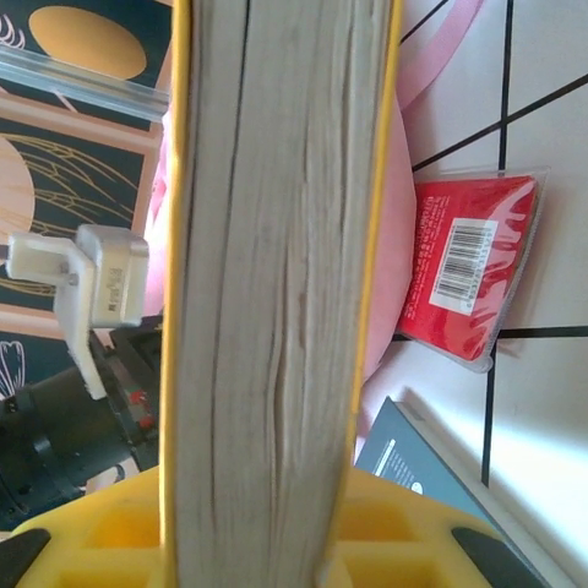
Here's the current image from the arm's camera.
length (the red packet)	3.3 in.
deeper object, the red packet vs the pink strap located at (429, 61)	The pink strap.
